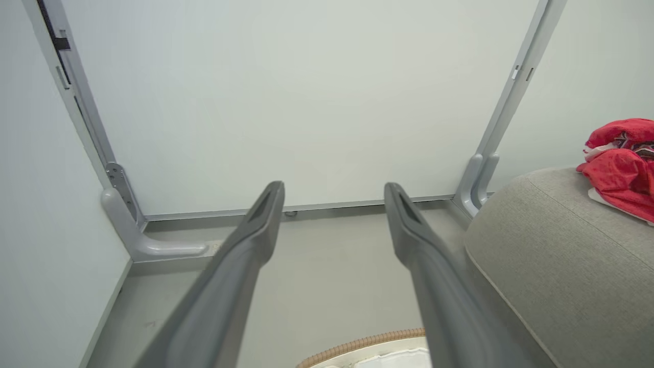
Would you say pixel <103, 152> lies more than 20 cm from where the camera is? Answer yes or no. Answer: Yes
Would you say the seat at pixel <551, 265> lies more than 30 cm from where the camera is? Answer yes or no. Answer: Yes
Would you say pixel <501, 71> lies more than 100 cm from where the camera is? Answer yes or no. Answer: No
Would you say pixel <516, 310> lies more than 110 cm from where the camera is? Answer yes or no. Answer: No
Would you say pixel <506, 309> lies more than 38 cm from where the camera is? Answer yes or no. Answer: Yes
Would you say pixel <311, 328> lies more than 20 cm from where the camera is? Answer yes or no. Answer: Yes
What distance separates pixel <575, 246> from the camera? Answer: 37.5 cm
